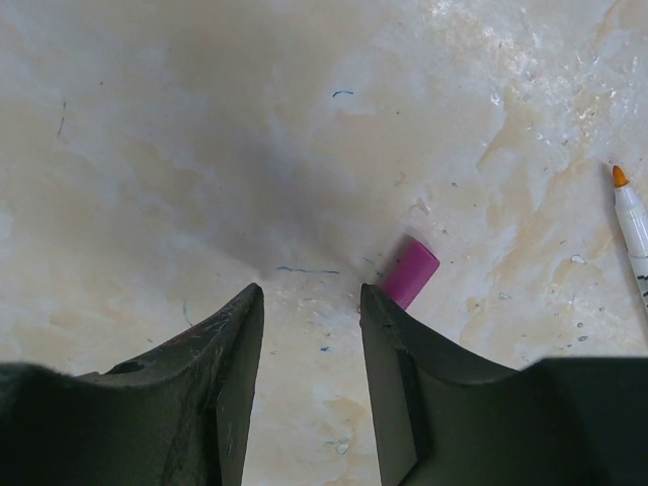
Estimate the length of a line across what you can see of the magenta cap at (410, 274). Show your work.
Actual span ~ 1.4 cm
Edges: (396, 263), (424, 285)
Apparent span = sqrt((424 - 396)**2 + (285 - 263)**2) = 36 px
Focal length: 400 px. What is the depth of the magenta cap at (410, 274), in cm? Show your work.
Depth = focal length * actual span / apparent span = 400 * 1.4 / 36 = 15.6 cm
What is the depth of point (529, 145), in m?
0.134
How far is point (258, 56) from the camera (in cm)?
12.4
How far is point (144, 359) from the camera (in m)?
0.084
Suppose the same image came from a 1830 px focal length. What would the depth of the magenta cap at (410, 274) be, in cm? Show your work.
Depth = focal length * actual span / apparent span = 1830 * 1.4 / 36 = 71.2 cm
